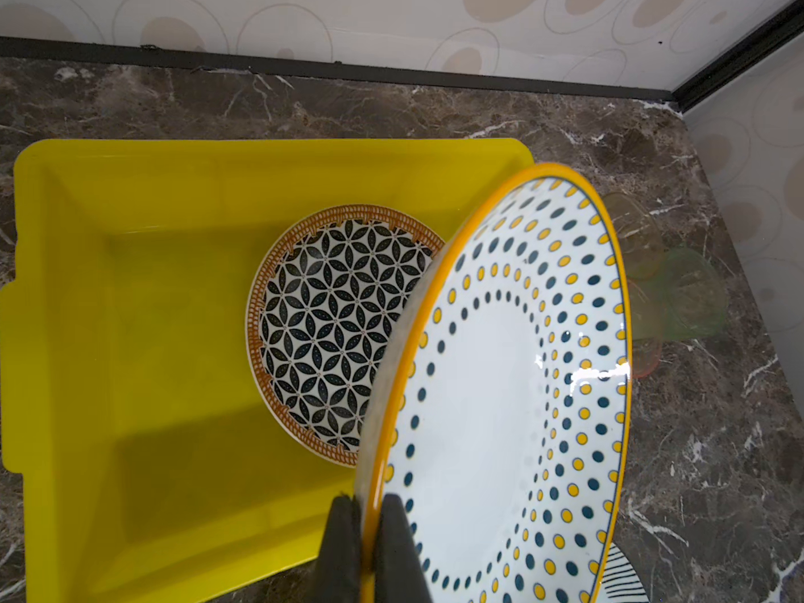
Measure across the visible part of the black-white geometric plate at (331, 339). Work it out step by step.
Physical size ~ 18.3 cm
Opposite edges: (283, 425), (370, 205)
Size in the image = sqrt((370 - 283)**2 + (425 - 205)**2) = 237 px
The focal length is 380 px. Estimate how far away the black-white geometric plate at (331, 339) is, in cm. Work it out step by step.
Distance from the camera = focal length * physical size / size in the image = 380 * 18.3 / 237 = 29.3 cm
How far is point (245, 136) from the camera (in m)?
0.362
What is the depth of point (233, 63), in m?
0.384
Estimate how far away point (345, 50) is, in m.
0.431
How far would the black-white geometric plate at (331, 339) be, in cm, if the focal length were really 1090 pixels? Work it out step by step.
Distance from the camera = focal length * physical size / size in the image = 1090 * 18.3 / 237 = 84.2 cm
